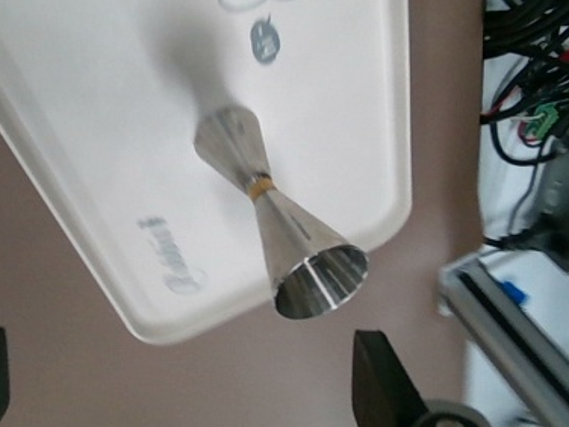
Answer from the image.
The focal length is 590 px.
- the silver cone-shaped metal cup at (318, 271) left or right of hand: right
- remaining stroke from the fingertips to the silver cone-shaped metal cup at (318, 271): 0.098 m
